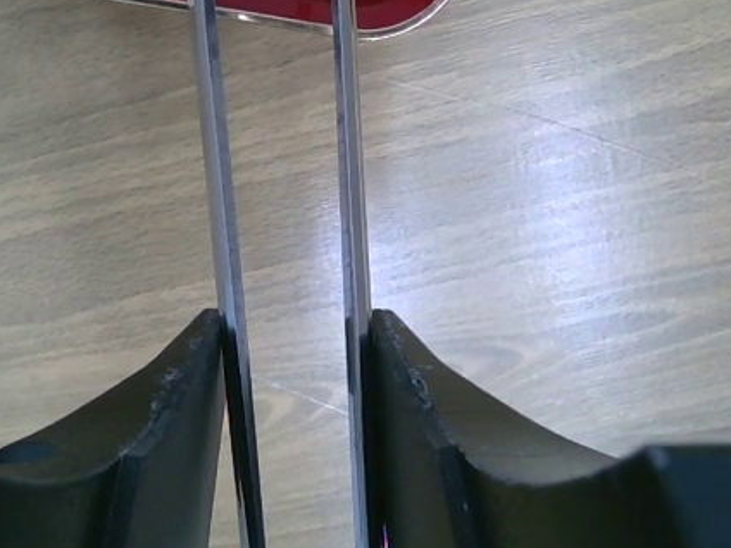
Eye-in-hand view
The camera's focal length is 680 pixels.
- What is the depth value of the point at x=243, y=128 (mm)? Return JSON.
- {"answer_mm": 216}
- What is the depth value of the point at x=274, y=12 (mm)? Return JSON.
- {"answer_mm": 188}
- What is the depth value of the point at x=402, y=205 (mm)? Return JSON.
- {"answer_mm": 232}
